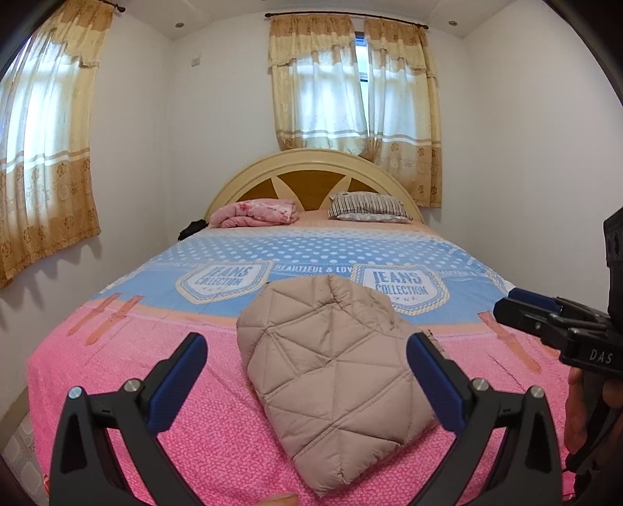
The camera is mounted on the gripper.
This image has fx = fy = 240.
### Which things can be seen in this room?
A bed with a colorful cover, a quilted beige item, a striped pillow, a folded pink cloth, curtains and black gripper parts.

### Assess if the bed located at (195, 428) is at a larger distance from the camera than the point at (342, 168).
nope

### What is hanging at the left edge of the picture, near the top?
A yellow and white curtain

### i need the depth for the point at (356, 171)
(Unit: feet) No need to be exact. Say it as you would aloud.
six feet

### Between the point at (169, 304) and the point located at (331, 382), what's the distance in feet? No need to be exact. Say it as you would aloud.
two feet

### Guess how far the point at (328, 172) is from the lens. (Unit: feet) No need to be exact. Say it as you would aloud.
six feet

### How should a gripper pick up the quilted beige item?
Pinch a fold and lift gently

